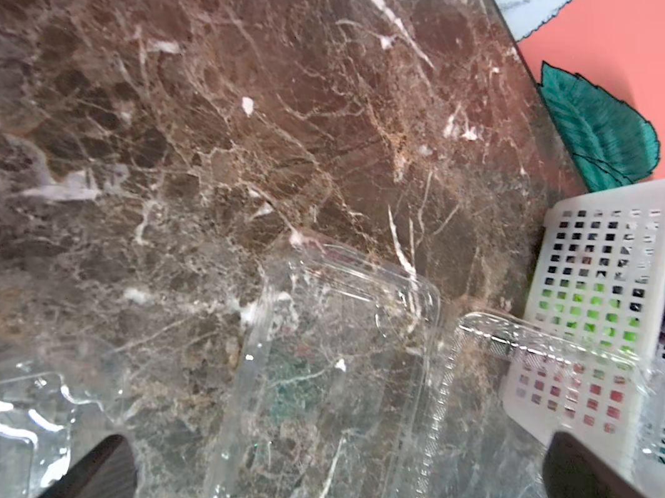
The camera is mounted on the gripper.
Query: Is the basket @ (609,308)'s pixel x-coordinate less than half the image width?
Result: no
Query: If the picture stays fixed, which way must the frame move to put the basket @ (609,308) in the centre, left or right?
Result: right
